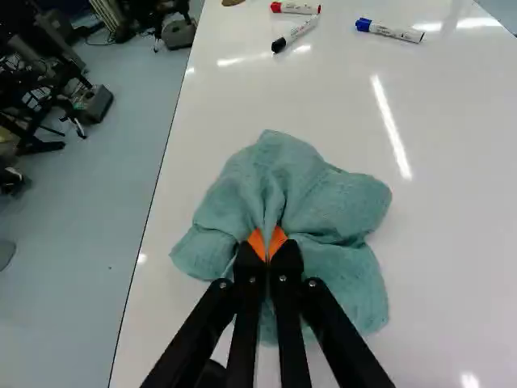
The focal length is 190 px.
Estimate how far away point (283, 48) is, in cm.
36.8
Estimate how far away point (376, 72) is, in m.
0.299
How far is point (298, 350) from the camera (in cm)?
8.7
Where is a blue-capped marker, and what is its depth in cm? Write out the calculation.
Location: (365, 24)
Opposite edges: (355, 23), (422, 37)
Size in the image = √((422 - 355)² + (37 - 23)²) = 68 px
Real size ≈ 11.8 cm
Distance from the camera = focal length · real size / size in the image = 190 · 11.8 / 68 = 33.0 cm
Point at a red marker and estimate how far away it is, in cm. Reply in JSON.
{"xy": [308, 11], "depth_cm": 40.8}
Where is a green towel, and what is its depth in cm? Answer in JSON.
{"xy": [277, 181], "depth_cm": 19.1}
